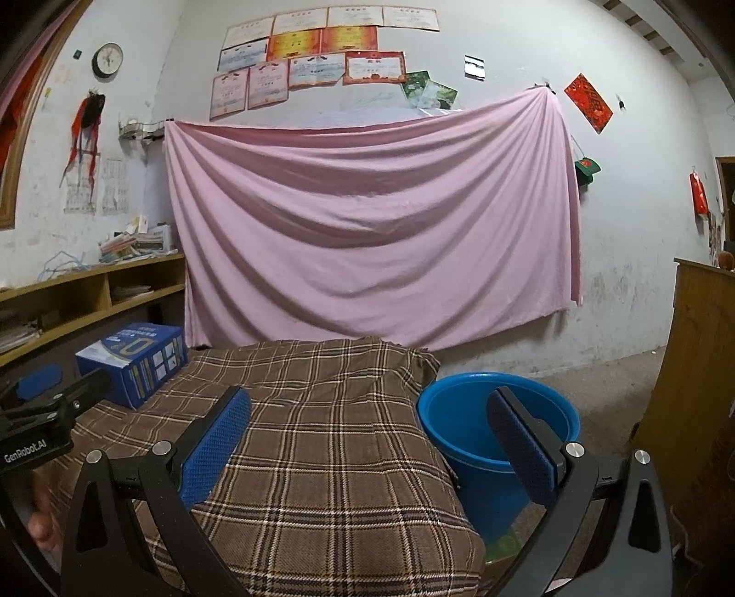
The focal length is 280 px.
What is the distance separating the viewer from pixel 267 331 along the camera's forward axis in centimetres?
106.4

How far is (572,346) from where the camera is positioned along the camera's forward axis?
47.95 inches

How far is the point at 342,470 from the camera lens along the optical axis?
22.7cm

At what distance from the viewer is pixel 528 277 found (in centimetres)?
106.0

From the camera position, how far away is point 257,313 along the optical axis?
3.460ft

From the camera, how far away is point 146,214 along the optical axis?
1.06 meters

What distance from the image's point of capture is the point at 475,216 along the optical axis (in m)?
1.05

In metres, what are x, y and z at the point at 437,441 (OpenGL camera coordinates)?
(0.092, -0.169, -0.318)

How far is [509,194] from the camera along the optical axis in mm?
1017

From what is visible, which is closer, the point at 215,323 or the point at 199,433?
the point at 199,433

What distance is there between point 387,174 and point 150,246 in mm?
1014

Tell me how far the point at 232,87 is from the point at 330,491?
5.057ft

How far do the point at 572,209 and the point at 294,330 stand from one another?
1336 mm

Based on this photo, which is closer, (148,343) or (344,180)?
(148,343)

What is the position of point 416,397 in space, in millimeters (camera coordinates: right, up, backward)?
(82, -144, -423)

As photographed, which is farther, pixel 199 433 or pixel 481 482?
pixel 481 482

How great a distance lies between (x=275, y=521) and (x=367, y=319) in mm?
946

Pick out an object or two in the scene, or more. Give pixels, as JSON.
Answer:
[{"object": "wooden cabinet", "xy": [699, 368]}]
